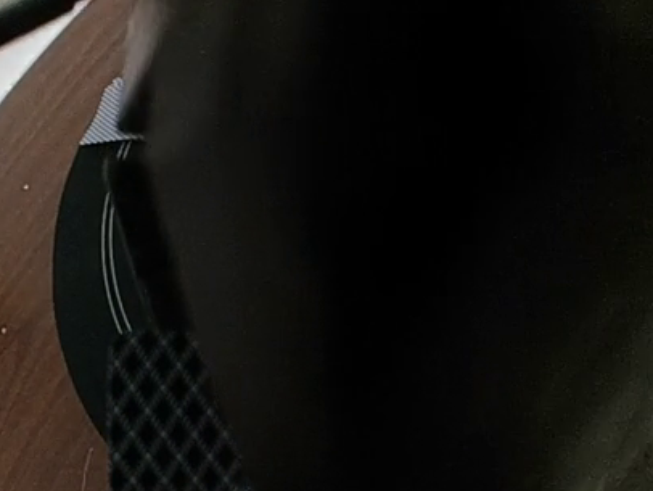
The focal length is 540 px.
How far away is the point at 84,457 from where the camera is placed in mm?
287

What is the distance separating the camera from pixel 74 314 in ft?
1.079

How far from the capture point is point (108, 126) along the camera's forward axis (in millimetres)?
392

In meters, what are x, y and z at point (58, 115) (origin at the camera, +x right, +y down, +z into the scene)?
(-0.232, -0.116, 0.425)

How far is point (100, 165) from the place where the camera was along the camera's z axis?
37.9cm

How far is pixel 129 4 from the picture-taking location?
0.472 m

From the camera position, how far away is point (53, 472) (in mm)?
288

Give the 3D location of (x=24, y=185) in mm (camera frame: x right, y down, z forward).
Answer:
(-248, -53, 400)

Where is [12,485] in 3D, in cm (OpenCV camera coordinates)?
(-20.9, 15.4, 29.2)

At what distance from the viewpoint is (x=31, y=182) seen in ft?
1.309

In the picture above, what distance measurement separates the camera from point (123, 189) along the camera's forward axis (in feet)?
0.335

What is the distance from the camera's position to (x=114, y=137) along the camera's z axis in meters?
0.381
